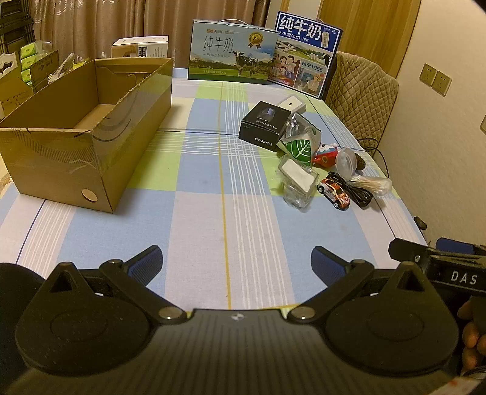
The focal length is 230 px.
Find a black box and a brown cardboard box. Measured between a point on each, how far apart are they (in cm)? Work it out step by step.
Black box: pixel (262, 128), depth ≈ 42.1 cm
Brown cardboard box: pixel (75, 143), depth ≈ 19.3 cm
Gap across the image ≈ 23.1 cm
Depth gap = 42.1 - 19.3 = 22.8 cm
Total distance = √(gap across the image² + depth gap²) = √(23.1² + 22.8²) = 32.5 cm
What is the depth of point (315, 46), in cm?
61.3
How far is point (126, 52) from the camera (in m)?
0.53
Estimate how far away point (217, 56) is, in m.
0.62
